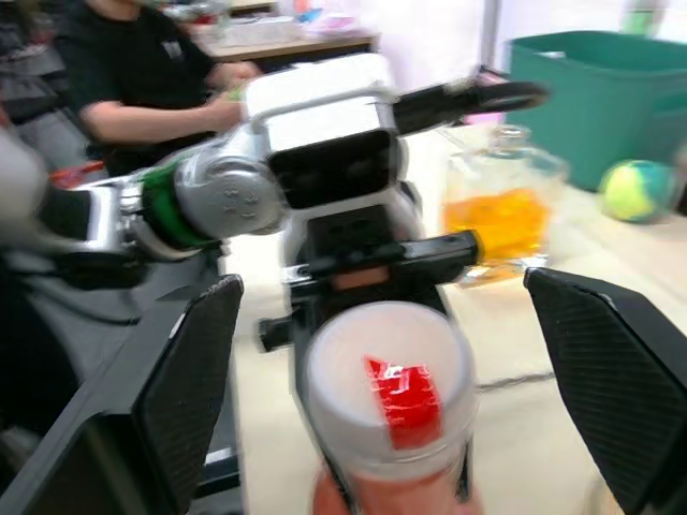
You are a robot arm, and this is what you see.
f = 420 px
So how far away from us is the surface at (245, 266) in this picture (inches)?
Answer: Roughly 17.2 inches.
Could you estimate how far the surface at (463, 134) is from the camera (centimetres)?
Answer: I'd say 70.2 centimetres.
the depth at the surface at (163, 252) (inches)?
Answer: About 10.9 inches from the camera.
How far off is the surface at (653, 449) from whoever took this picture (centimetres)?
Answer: It's about 6.4 centimetres away.
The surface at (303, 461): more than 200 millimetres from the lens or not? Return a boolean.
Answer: true
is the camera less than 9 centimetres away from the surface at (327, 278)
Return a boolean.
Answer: false
